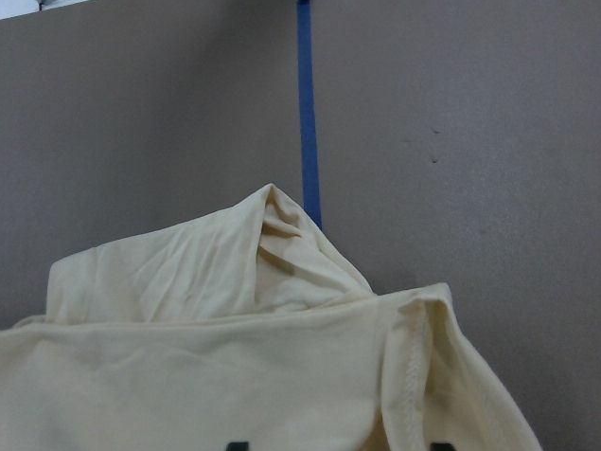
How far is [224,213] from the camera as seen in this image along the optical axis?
0.841 ft

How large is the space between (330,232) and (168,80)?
0.584 ft

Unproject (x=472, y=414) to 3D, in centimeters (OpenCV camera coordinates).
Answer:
(7.5, 8.2, 19.1)

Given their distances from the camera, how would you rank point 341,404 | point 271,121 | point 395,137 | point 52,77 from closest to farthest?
point 341,404, point 395,137, point 271,121, point 52,77

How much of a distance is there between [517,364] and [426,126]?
144 millimetres

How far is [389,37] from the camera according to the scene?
12.07 inches

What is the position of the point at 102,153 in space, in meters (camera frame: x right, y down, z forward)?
(-0.138, -0.051, 0.306)

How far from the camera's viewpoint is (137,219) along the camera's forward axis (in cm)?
27.7

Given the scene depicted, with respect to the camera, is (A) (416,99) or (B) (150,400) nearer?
(B) (150,400)

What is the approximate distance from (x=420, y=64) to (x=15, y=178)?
0.292 m

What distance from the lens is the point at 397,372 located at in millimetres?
199

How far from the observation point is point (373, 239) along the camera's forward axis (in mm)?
244

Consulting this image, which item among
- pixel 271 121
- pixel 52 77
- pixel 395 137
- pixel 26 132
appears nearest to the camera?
pixel 395 137

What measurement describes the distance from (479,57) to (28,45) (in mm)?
362

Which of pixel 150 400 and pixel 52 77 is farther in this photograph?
pixel 52 77

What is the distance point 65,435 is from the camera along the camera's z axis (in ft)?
0.696

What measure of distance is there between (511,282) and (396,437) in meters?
0.097

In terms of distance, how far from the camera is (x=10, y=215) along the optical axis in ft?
0.969

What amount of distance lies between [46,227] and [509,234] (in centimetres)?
28.2

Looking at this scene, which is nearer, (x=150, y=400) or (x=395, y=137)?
(x=150, y=400)

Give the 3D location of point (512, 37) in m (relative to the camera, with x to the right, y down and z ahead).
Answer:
(0.141, -0.125, 0.289)

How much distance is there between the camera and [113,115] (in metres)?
0.320

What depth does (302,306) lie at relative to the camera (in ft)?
0.730
